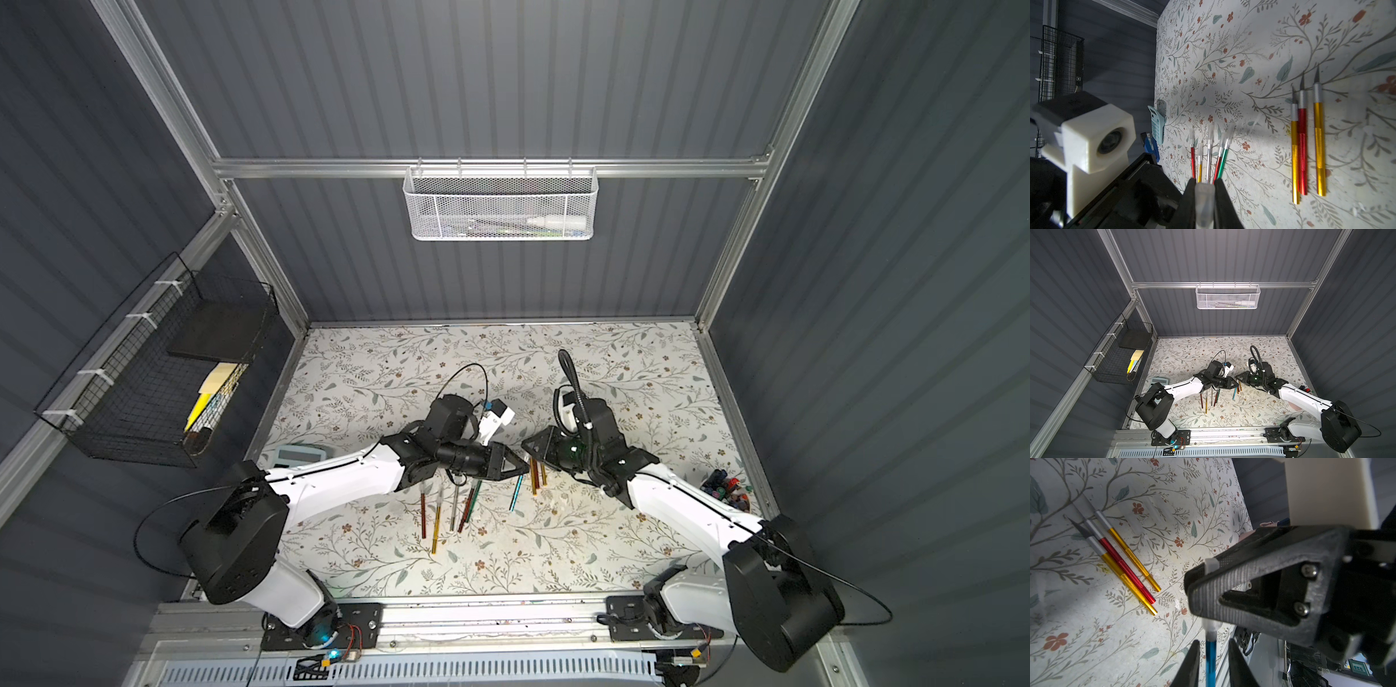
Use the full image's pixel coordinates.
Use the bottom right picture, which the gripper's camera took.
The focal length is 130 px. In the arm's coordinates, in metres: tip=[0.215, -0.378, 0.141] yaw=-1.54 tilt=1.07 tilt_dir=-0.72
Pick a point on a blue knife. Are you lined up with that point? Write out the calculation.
Blue knife: pixel (1211, 656)
Spot straight below the gripper: (1142, 627)
Gap right in the picture ≈ -0.012 m, ignoring height (the point only appears right of the landing spot because of the viewpoint)
Gap up in the picture ≈ -0.002 m
Picture right, in the arm's axes = (cos(yaw), sin(yaw)) = (cos(-1.54), sin(-1.54)) = (0.031, -1.000)
Picture up, in the arm's axes = (-sin(yaw), cos(yaw)) = (1.000, 0.031)
Move = gap right × picture right + gap up × picture up = -0.012 × (0.031, -1.000) + (-0.002) × (1.000, 0.031) = (-0.002, 0.012) m
New position = tip + move = (0.215, -0.378) + (-0.002, 0.012) = (0.213, -0.366) m
Length of the move = √((-0.002)² + 0.012²) = 0.012 m
Lined up (within 0.02 m)? 0.012 < 0.02, so yes
